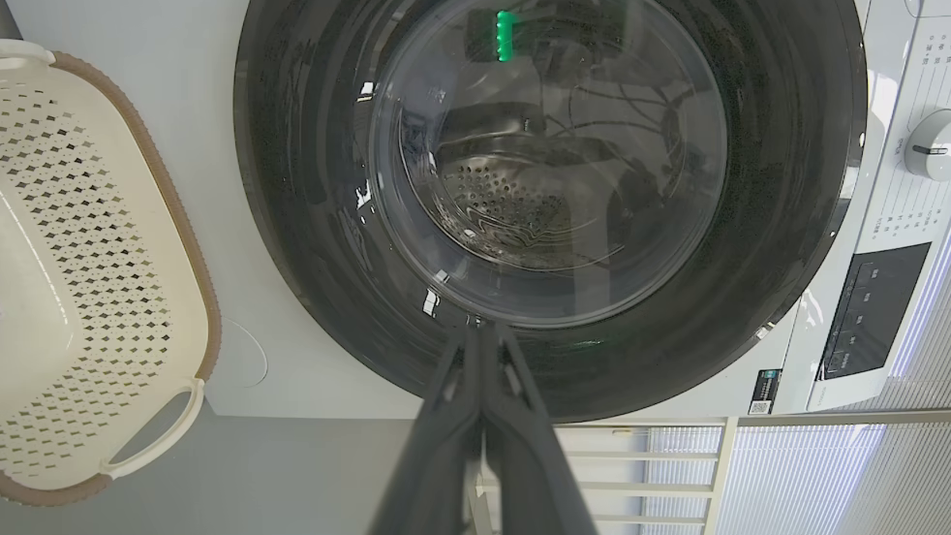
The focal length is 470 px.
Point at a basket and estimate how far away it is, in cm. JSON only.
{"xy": [50, 319], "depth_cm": 39.7}
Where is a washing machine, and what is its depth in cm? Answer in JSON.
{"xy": [558, 125], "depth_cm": 38.3}
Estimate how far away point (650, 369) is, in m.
0.408
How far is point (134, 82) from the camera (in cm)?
37.0
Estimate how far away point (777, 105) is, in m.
0.314
